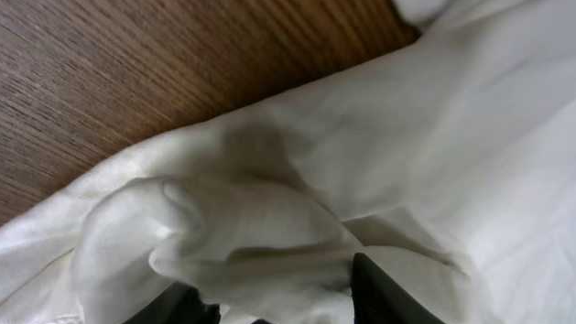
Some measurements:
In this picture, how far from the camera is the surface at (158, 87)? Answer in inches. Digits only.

3.4

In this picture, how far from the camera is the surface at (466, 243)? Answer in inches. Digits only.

5.9

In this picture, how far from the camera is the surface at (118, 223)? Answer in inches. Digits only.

3.3

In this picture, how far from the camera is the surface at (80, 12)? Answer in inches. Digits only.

2.9

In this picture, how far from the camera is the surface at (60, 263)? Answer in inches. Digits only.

4.1

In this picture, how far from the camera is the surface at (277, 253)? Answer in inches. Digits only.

3.7

